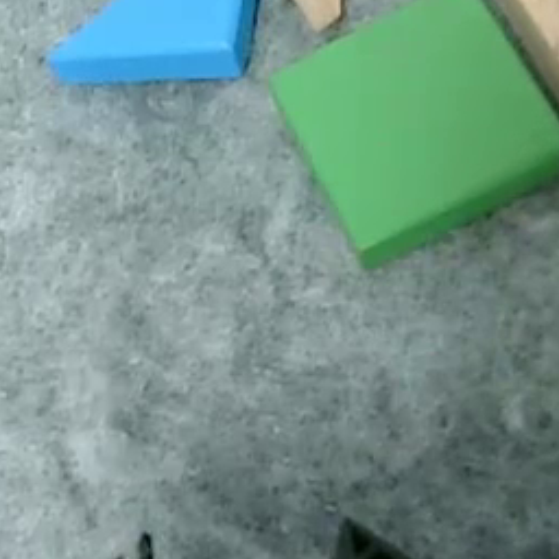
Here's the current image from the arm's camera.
How far off is the blue triangle at 180,25 from whoever took this picture (cm)? Digits only.
16.1
Quick one: is the green square block at 418,114 under 2 centimetres wide?
No
Please determine how far apart the blue triangle at 180,25 and the green square block at 418,114 are. [cm] Digits only.
4.3
Depth reading at the green square block at 418,114 (cm)? Digits only.
14.6
